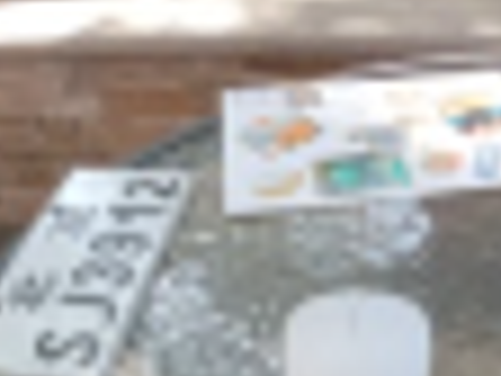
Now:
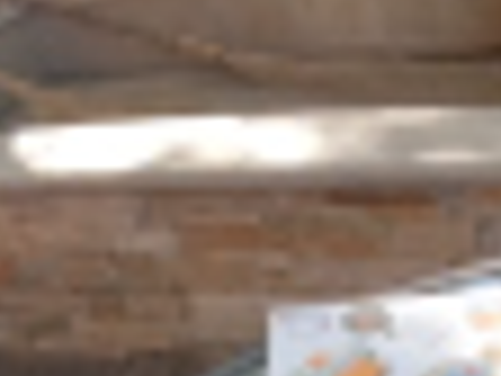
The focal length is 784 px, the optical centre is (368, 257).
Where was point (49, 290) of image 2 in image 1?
out of view
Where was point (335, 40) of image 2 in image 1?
out of view
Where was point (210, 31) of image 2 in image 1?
out of view
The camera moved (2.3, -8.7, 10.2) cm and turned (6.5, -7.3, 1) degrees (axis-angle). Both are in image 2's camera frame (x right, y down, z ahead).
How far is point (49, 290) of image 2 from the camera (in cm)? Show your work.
Match in image 1: out of view, so can't triangulate
Estimated depth ≈ 157.0 cm
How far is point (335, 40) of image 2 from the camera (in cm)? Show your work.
Match in image 1: out of view, so can't triangulate
Estimated depth ≈ 305.3 cm
